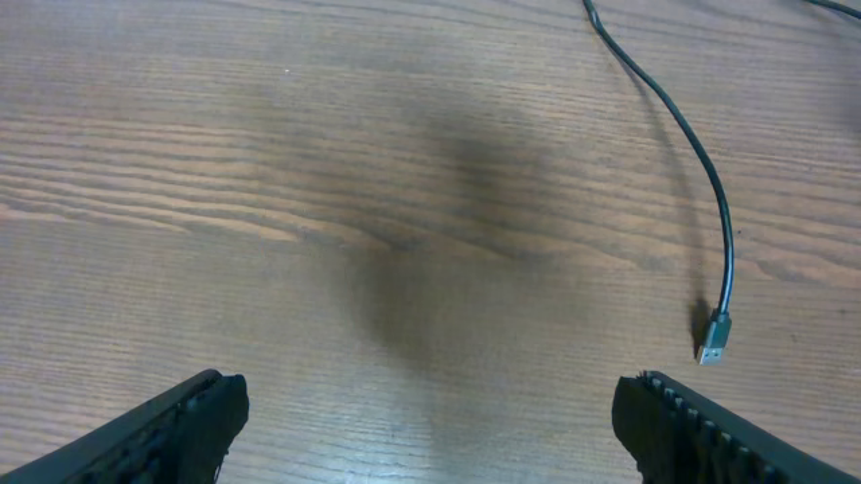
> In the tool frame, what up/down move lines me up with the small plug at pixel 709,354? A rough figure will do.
You'd move 10 cm down.
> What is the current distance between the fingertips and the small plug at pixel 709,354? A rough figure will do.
About 24 cm straight-line.
